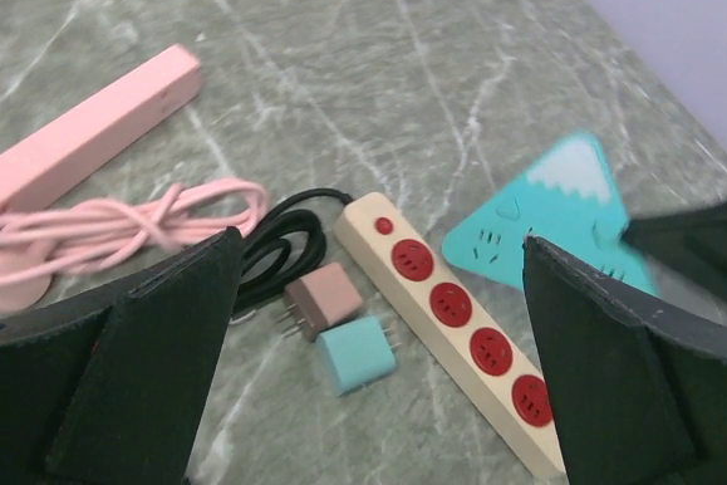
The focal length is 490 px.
Input: Compared to the teal socket block near (x=358, y=356), does the pink bar lie to the left or the right in this wrist-camera image?
Output: left
Input: The beige power strip is the destination. Which way should the pink bar be pushed: left or right?
Output: right
Input: To bring the pink bar over to the teal socket block near (x=358, y=356), does the robot need to move it down or up in the image?
Output: down
Input: To reach the beige power strip, which vertical direction in the picture must the pink bar travel?
Output: down
